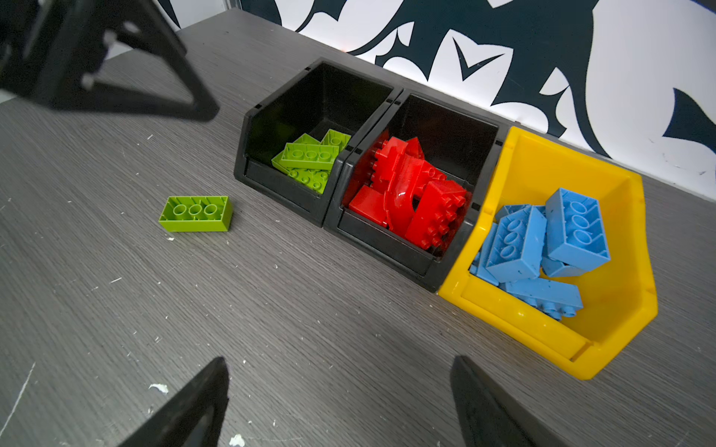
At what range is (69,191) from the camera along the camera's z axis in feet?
1.004

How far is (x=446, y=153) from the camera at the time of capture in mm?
315

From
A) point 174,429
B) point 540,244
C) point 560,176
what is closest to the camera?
point 174,429

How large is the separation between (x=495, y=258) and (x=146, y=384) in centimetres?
30.6

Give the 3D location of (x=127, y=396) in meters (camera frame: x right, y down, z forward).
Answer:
(-0.175, 0.127, 0.199)

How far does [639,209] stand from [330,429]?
29.6 centimetres

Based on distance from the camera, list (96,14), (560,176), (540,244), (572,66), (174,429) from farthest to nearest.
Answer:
(572,66)
(560,176)
(540,244)
(96,14)
(174,429)

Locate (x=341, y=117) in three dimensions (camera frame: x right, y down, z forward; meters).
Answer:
(-0.009, -0.148, 0.369)

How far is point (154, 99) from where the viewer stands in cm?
14.3

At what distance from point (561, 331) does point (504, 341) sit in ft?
0.163

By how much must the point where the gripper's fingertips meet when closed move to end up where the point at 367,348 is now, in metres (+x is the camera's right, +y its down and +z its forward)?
(0.018, 0.051, 0.126)

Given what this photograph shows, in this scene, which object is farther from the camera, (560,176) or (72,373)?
(560,176)

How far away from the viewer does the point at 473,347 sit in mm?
222

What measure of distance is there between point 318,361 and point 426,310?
108mm

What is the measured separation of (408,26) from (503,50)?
16.2 cm

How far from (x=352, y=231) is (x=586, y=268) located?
18.7 centimetres

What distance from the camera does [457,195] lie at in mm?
218

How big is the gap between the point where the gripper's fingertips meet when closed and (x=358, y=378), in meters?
0.133

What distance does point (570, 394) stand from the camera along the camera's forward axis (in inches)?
8.08

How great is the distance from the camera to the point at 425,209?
232mm

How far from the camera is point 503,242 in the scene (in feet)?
0.733

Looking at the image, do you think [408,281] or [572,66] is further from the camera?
[572,66]

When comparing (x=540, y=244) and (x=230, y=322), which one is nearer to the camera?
(x=540, y=244)

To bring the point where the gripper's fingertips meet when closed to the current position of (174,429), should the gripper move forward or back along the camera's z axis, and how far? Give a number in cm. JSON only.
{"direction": "back", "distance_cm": 3.1}

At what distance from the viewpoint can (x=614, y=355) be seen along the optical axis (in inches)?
6.81

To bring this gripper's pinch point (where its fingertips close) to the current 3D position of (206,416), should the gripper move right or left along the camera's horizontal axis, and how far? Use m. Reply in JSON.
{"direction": "left", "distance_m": 0.045}

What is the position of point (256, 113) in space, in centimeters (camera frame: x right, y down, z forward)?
(-9.4, -10.9, 26.3)
